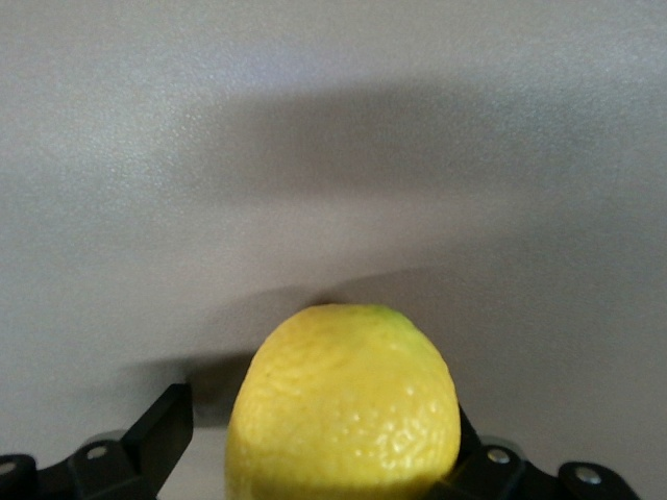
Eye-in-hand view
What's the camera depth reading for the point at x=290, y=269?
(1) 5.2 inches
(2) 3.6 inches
1

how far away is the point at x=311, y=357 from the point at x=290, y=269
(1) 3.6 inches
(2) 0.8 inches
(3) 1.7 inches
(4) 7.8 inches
3

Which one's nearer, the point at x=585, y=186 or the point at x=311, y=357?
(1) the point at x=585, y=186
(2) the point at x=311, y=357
2

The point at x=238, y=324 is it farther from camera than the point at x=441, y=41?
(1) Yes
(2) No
1

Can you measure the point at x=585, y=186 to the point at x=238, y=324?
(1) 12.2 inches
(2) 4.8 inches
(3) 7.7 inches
2

